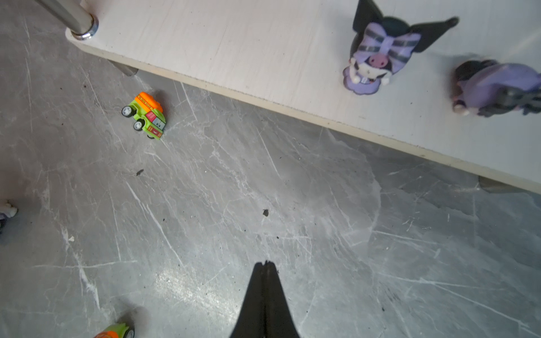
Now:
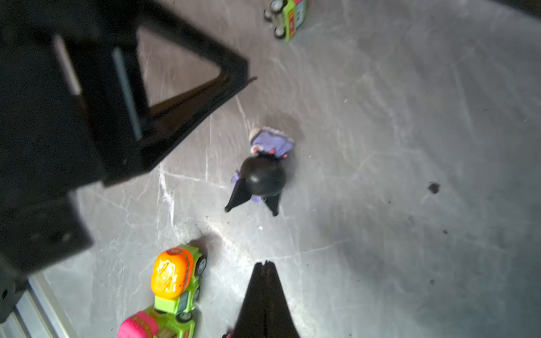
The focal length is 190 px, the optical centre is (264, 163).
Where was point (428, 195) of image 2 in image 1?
[264, 218]
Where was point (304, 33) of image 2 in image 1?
[169, 131]
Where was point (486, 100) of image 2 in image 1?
[279, 152]
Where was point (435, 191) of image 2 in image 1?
[267, 214]
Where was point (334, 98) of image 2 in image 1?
[198, 171]
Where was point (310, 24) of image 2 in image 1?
[171, 124]
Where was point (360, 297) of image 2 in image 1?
[242, 301]
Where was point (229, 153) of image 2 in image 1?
[134, 233]
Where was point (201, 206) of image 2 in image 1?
[121, 283]
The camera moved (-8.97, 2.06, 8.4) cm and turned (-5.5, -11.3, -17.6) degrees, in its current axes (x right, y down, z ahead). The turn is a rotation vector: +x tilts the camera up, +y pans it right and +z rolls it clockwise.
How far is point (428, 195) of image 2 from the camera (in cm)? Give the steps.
In image 1: (264, 218)
Lens distortion: small
Without the rotation = (264, 218) rotated by (5.5, 11.3, 17.6) degrees = (287, 203)
Parallax in x = 287 − 428 = -141 px
Pixels from centre = 287 − 264 = 23 px
Depth = (focal length × move right − pixels from centre × move ahead) / parallax = (190 × (-8.97) − 23 × 8.4) / (-141) = (-1704.3 − 193.2) / (-141) = -1897.5 / (-141) = 13.5 cm
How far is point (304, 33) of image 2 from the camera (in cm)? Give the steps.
In image 1: (169, 131)
Lens distortion: small, but non-square pixels can throw off triangulation
Estimated depth ≈ 17.4 cm
